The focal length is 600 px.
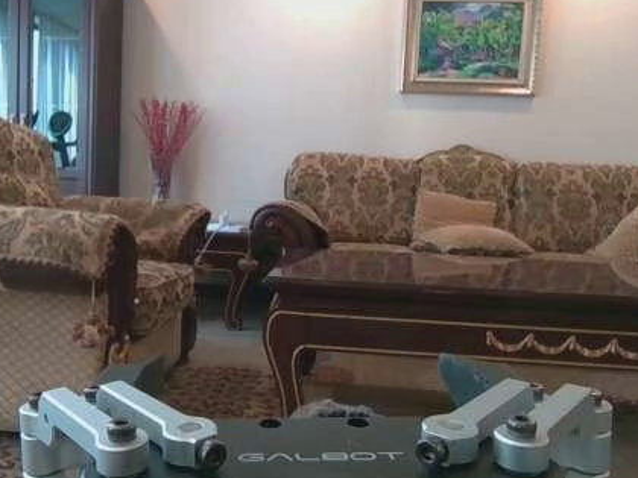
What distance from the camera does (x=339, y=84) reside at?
3.756 m

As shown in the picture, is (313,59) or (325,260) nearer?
(325,260)

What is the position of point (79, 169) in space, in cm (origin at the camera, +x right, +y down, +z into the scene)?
(-143.6, -41.9, 347.3)

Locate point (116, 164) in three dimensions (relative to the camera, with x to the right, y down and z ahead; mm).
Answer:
(-1319, -484, 3785)

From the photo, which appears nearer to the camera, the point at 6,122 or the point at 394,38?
the point at 6,122

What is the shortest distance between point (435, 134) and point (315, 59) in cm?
88.1

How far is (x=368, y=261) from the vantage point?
211.1 centimetres

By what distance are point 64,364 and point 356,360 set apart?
4.365ft

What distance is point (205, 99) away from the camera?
3.795 meters

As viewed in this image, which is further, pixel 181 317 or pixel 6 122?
pixel 181 317

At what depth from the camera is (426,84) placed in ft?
12.247

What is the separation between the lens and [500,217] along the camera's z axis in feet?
11.384

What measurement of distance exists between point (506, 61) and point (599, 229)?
3.752ft

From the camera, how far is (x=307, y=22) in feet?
12.249

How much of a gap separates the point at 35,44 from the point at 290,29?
1.559m

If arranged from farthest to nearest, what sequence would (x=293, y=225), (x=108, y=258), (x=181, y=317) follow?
(x=293, y=225) → (x=181, y=317) → (x=108, y=258)

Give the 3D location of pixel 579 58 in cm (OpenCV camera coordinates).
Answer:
(155.5, -108.6, 368.8)

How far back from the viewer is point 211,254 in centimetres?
303.9

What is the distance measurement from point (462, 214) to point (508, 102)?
0.859m

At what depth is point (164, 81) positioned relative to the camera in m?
3.796

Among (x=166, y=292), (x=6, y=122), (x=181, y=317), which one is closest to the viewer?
(x=166, y=292)

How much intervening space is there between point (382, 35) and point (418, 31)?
0.726 ft

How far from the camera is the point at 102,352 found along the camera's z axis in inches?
62.72
